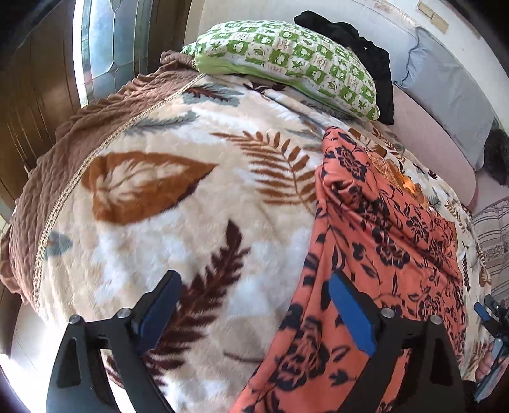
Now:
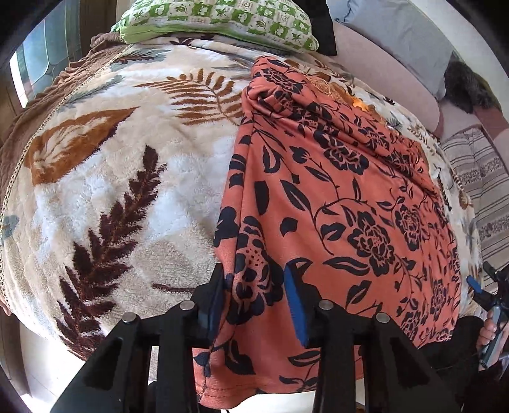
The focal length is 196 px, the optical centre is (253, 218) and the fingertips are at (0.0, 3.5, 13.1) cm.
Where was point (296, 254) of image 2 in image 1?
[341, 342]
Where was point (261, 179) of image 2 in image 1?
[328, 278]
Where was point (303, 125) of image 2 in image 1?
[365, 221]
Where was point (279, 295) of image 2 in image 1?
[322, 370]
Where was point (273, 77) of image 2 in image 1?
[345, 160]
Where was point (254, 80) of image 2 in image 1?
[329, 162]
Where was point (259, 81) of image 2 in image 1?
[333, 165]
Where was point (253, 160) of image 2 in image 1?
[325, 260]
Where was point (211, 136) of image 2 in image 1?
[290, 224]
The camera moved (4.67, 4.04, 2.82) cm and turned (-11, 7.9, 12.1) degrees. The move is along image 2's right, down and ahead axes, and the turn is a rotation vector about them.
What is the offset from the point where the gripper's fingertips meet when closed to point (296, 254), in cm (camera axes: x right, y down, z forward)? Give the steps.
Match in image 1: (341, 342)
Lens distortion: too large to triangulate
Estimated depth ≈ 13.7 cm
Right of the camera = (x - centre x) · depth / focal length = (296 - 253) · 13.7 / 196 = 3.0 cm
Down from the camera = (y - centre y) · depth / focal length = (254 - 218) · 13.7 / 196 = 2.5 cm
Offset = (right, down, depth) - fingertips = (3.0, 2.5, 13.7) - (0.0, 3.5, 13.1) = (3.0, -1.0, 0.6) cm
Would closing now pinch that exact spot? maybe
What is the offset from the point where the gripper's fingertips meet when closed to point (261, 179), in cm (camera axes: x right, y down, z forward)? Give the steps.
Match in image 1: (328, 278)
Lens distortion: too large to triangulate
Estimated depth ≈ 15.2 cm
Right of the camera = (x - centre x) · depth / focal length = (261 - 253) · 15.2 / 196 = 0.6 cm
Down from the camera = (y - centre y) · depth / focal length = (179 - 218) · 15.2 / 196 = -3.0 cm
Offset = (right, down, depth) - fingertips = (0.6, -3.0, 15.2) - (0.0, 3.5, 13.1) = (0.6, -6.5, 2.1) cm
Would closing now pinch that exact spot? no
